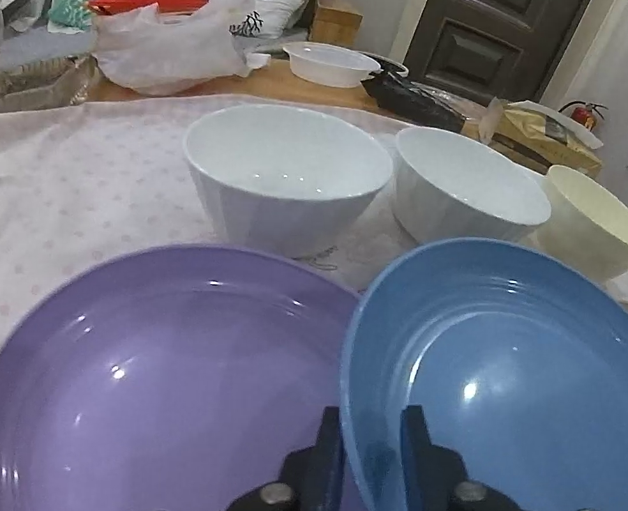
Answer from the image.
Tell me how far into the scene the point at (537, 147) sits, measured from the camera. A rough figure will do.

42 centimeters.

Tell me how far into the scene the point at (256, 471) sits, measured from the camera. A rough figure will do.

13 centimeters.

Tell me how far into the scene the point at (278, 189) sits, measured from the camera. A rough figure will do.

27 centimeters.

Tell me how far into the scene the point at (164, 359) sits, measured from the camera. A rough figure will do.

17 centimeters.

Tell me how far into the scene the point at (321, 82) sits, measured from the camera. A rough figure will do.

50 centimeters.

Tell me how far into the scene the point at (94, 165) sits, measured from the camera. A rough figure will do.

27 centimeters.

